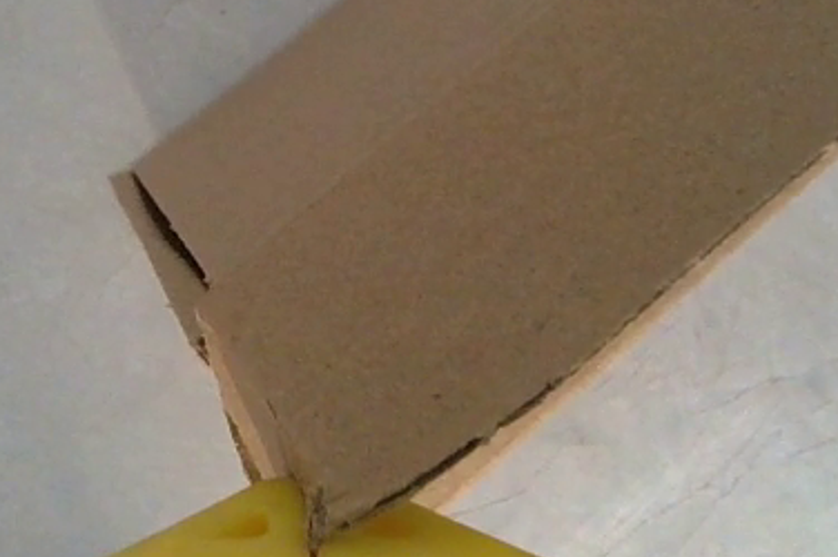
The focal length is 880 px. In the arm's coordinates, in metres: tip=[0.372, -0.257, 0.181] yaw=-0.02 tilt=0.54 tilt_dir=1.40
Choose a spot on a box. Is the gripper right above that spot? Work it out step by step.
Box: pixel (567, 152)
Where the gripper would land: (261, 366)
Gap right in the image ≈ 0.025 m
Gap up in the image ≈ 0.039 m
Image right, in the arm's axes = (cos(yaw), sin(yaw)) = (cos(-0.02), sin(-0.02)) = (1.000, -0.020)
Image up, in the arm's axes = (-sin(yaw), cos(yaw)) = (0.020, 1.000)
Move = gap right × image right + gap up × image up = 0.025 × (1.000, -0.020) + 0.039 × (0.020, 1.000) = (0.026, 0.038) m
Target = tip + move = (0.372, -0.257) + (0.026, 0.038) = (0.398, -0.219) m
Distance to move = √(0.026² + 0.038²) = 0.046 m
Lined up (within 0.02 m)? 0.046 ≥ 0.02, so no
